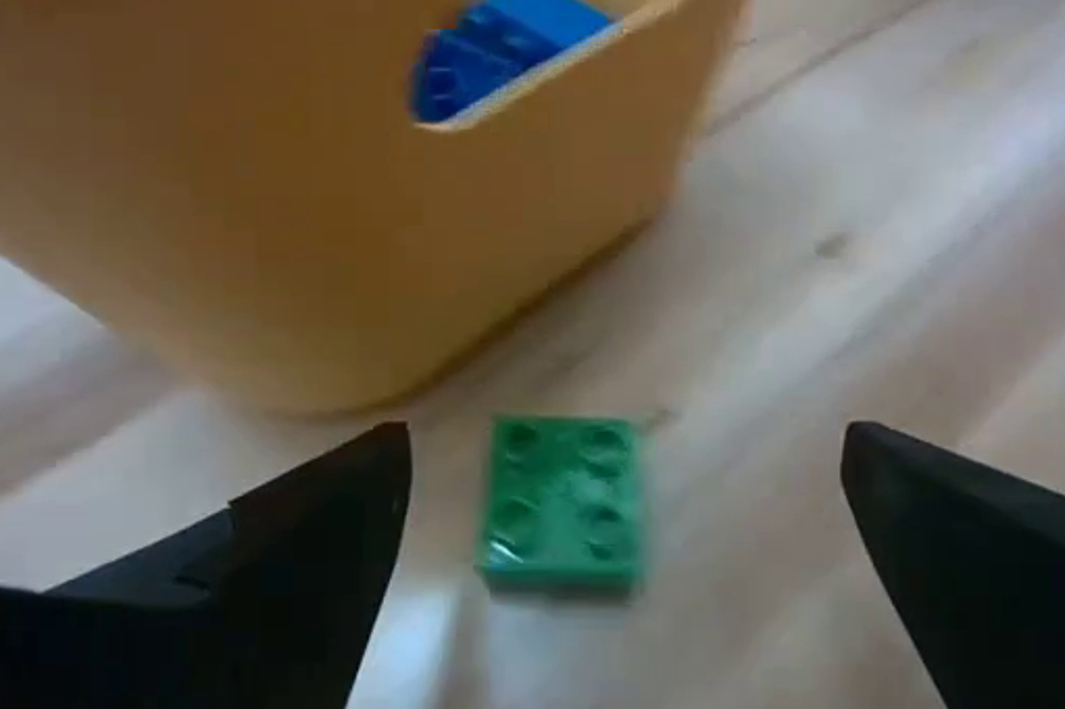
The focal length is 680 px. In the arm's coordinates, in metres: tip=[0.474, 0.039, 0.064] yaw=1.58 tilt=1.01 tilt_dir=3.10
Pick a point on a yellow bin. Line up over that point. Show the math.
Yellow bin: pixel (286, 192)
Spot straight below the gripper: (603, 532)
Error right in the picture ≈ -0.051 m
Error up in the picture ≈ 0.020 m
Picture right, in the arm's axes = (cos(yaw), sin(yaw)) = (cos(1.58), sin(1.58)) = (-0.009, 1.000)
Picture up, in the arm's axes = (-sin(yaw), cos(yaw)) = (-1.000, -0.009)
Move = error right × picture right + error up × picture up = -0.051 × (-0.009, 1.000) + 0.020 × (-1.000, -0.009) = (-0.020, -0.051) m
Goal = tip + move = (0.474, 0.039) + (-0.020, -0.051) = (0.454, -0.012) m
Distance to move = √((-0.020)² + (-0.051)²) = 0.055 m
Lined up before the move (within 0.02 m)? 0.055 ≥ 0.02, so no
